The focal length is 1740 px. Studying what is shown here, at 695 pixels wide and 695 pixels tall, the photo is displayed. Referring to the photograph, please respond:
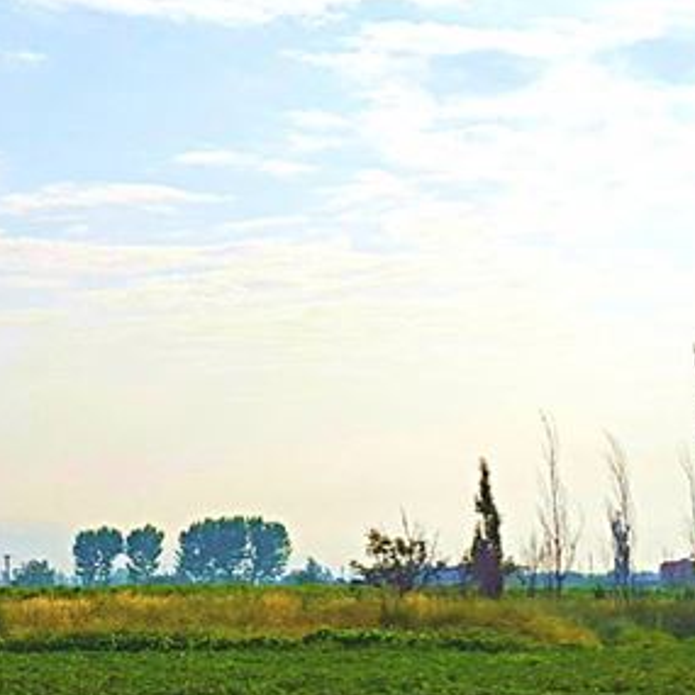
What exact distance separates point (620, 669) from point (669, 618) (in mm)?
22029

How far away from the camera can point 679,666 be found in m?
30.3

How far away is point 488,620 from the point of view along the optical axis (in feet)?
138

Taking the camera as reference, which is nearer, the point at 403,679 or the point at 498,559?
the point at 403,679

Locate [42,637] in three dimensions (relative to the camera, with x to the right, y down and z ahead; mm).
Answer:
(-6451, 6163, 36406)

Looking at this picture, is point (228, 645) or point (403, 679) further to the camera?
point (228, 645)

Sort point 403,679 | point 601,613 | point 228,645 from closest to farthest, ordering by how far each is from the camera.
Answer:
point 403,679, point 228,645, point 601,613

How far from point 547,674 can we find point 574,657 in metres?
6.33

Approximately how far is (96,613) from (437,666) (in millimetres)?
13965

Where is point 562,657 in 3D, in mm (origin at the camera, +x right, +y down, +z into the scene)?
(4133, 6005, 34071)

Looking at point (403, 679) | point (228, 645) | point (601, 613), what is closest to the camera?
point (403, 679)

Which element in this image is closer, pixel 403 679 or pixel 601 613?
pixel 403 679

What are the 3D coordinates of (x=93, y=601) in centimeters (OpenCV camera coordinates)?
(-651, 653, 4430)

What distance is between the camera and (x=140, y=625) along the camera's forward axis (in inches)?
1562

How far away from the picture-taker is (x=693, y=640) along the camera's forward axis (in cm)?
4453

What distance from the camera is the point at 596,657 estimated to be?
112 feet

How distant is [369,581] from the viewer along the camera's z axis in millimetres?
53085

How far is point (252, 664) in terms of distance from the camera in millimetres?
30078

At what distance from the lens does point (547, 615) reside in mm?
44144

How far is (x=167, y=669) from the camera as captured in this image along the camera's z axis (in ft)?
93.7

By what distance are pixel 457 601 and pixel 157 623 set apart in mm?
8380

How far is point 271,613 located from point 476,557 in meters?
14.2

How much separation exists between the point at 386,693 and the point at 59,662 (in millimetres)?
9094
